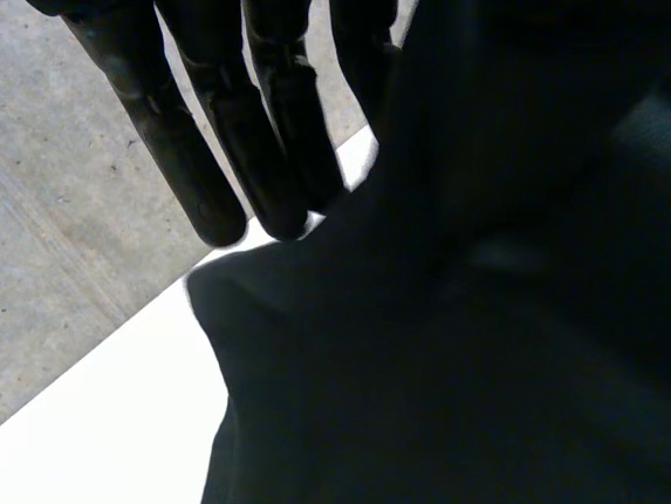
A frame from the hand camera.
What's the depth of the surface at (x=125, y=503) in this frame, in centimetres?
Its depth is about 24 centimetres.

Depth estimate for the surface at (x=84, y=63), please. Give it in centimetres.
53 centimetres or so.

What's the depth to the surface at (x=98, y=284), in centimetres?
About 52 centimetres from the camera.

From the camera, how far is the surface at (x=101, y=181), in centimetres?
The camera is 53 centimetres from the surface at (x=101, y=181).

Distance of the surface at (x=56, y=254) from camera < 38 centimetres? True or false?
False.

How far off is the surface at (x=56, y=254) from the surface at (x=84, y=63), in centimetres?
Straight line: 22 centimetres.

